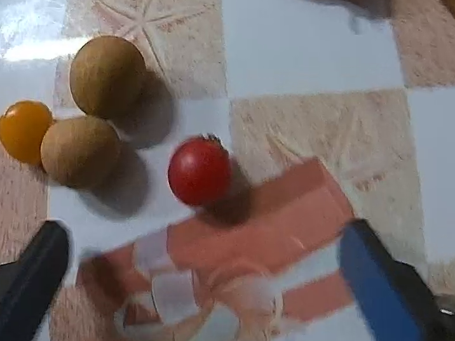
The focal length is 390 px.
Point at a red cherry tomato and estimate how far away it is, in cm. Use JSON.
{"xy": [200, 162], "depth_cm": 11.4}
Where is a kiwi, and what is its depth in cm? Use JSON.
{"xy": [80, 150], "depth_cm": 11.5}
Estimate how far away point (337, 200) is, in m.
0.123
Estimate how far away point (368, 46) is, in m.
0.137
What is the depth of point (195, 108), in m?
0.136
